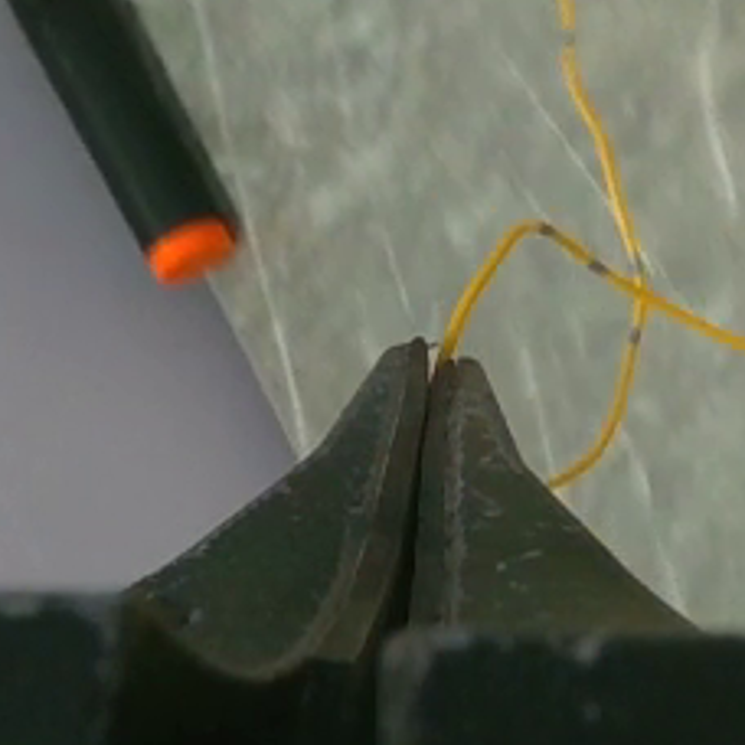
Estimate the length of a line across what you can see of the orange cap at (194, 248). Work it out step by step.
Real span ≈ 3.3 cm
Opposite edges: (152, 270), (231, 230)
Span in pixels = √((231 − 152)² + (270 − 230)²) = 89 px
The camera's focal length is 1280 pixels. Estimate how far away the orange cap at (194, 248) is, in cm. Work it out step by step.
Distance from the camera = focal length × real span ÷ span in pixels = 1280 × 3.3 ÷ 89 = 47.5 cm
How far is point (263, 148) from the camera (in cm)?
48.8
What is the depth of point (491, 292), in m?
0.418
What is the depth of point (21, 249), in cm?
52.4
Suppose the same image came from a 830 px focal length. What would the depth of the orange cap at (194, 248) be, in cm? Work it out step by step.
Distance from the camera = focal length × real span ÷ span in pixels = 830 × 3.3 ÷ 89 = 30.8 cm
